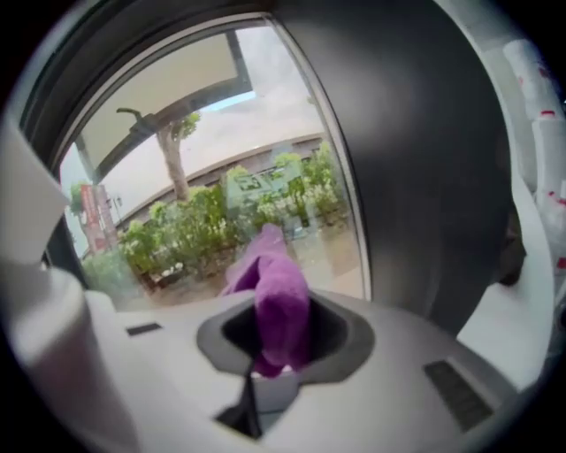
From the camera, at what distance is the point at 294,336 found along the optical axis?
0.248ft

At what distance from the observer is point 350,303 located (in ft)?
0.228

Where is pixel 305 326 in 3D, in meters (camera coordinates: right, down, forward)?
(0.013, 0.071, 0.078)

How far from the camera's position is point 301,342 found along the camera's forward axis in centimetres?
7.7

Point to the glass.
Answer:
[222,151]

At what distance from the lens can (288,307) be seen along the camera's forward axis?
72 millimetres

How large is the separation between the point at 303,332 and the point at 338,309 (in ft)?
0.110

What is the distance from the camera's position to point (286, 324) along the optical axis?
74 millimetres

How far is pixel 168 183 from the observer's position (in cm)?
12.0

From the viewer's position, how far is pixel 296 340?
0.249 ft

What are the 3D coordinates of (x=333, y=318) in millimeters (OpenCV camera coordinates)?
(27, 55, 64)

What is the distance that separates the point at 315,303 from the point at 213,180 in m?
0.146

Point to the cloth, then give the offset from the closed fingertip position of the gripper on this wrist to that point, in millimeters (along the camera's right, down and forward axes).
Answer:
(276,296), offset (1, -10, -35)

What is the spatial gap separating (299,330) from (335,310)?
31 mm

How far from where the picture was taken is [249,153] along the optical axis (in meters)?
0.124
